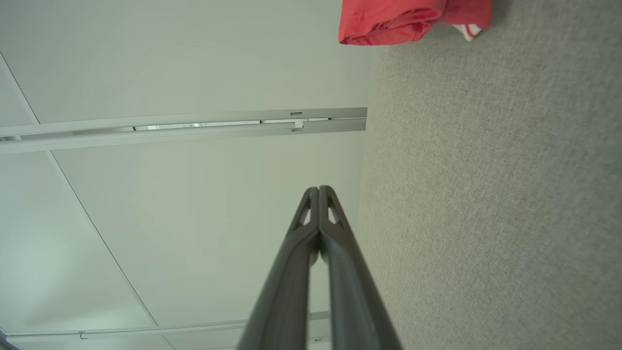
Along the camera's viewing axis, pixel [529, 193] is 13.0 cm out.
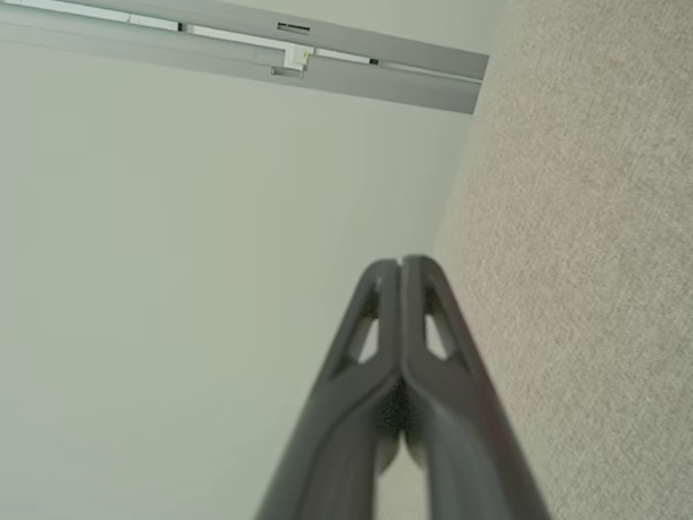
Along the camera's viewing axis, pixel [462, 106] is 71.0 cm out.
